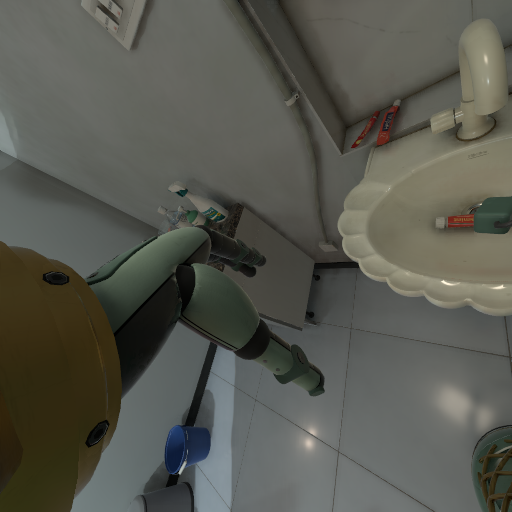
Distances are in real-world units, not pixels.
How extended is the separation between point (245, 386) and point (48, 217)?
1724 millimetres

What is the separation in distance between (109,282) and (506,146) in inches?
25.61

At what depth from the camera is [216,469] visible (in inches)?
57.94

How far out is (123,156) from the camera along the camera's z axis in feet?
2.997

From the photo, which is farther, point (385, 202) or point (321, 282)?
point (321, 282)

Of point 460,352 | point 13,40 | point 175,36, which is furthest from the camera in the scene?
point 460,352

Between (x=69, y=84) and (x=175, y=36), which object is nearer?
(x=175, y=36)

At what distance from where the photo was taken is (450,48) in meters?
0.448

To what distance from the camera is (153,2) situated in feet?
1.371

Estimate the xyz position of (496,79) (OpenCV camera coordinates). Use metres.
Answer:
(0.301, -0.221, 0.262)

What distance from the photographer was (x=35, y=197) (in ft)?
4.030

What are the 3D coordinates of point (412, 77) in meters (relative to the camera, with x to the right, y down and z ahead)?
(0.380, -0.433, 0.508)

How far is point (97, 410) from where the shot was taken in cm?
3.8

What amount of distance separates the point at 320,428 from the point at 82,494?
4.975 feet

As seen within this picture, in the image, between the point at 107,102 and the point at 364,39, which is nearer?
the point at 364,39

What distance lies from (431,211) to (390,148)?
19.2cm

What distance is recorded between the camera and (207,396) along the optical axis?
1.817m

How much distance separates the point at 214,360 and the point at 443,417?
1.612m

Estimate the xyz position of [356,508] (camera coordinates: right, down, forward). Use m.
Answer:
(0.444, 1.115, 0.924)

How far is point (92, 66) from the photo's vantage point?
57.3 cm

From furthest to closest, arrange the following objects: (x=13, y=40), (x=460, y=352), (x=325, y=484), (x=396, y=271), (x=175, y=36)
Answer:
1. (x=325, y=484)
2. (x=460, y=352)
3. (x=13, y=40)
4. (x=175, y=36)
5. (x=396, y=271)

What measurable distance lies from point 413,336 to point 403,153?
92.7cm

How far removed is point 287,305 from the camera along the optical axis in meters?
1.200
